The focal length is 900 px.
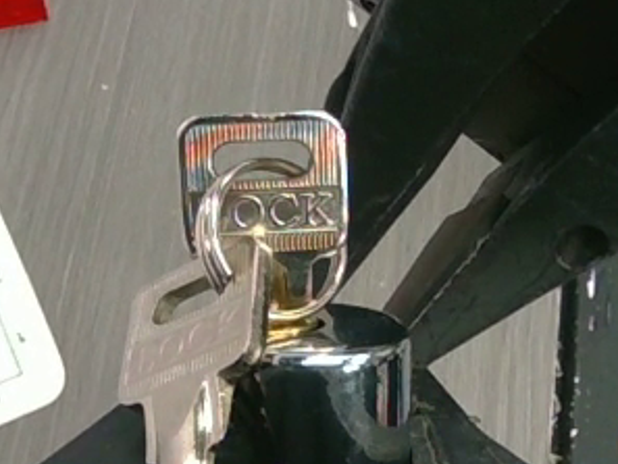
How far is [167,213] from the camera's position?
0.525 m

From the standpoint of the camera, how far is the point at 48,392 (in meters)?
0.479

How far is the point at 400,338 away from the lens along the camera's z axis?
102mm

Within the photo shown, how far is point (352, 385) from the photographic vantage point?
9.4cm

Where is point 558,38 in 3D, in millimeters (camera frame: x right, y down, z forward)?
(39, -30, 141)

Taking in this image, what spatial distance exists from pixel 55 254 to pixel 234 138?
0.432m

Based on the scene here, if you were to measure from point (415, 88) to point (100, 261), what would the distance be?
39.7 centimetres

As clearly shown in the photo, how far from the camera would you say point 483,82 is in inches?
5.13

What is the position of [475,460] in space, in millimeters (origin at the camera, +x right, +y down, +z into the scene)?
(18, 25, 95)

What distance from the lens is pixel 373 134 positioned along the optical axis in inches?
5.76

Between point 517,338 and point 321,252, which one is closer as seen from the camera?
point 321,252

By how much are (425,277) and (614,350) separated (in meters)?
0.398

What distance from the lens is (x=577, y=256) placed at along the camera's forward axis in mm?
146

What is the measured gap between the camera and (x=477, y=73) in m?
0.130

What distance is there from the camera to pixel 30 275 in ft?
1.647

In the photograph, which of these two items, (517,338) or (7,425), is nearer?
(7,425)

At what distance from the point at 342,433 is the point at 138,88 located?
1.584 ft

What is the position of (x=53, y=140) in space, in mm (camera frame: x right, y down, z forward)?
(-150, -53, 533)

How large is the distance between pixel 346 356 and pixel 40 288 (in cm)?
43.4

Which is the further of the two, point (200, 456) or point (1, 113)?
point (1, 113)

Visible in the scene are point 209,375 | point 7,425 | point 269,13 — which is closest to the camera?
point 209,375

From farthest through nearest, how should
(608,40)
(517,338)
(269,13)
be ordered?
(269,13) → (517,338) → (608,40)
